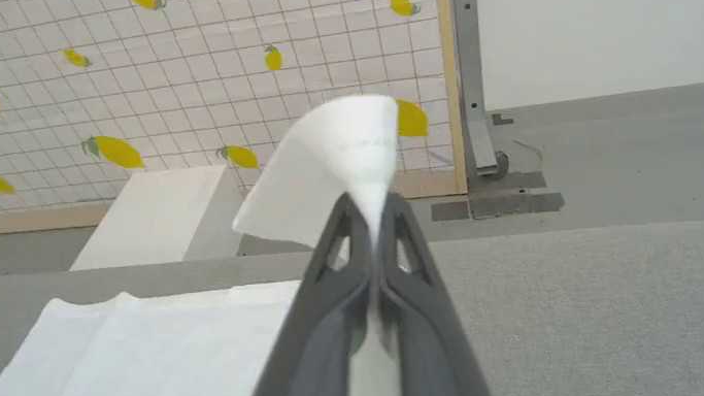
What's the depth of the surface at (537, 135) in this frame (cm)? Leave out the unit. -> 110.4
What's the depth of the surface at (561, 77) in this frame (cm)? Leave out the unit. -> 101.0
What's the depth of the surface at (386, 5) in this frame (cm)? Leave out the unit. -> 77.4
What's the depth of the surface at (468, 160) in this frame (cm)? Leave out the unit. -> 100.9
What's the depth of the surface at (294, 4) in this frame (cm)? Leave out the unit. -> 78.9
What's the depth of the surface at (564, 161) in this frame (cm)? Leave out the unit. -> 102.9
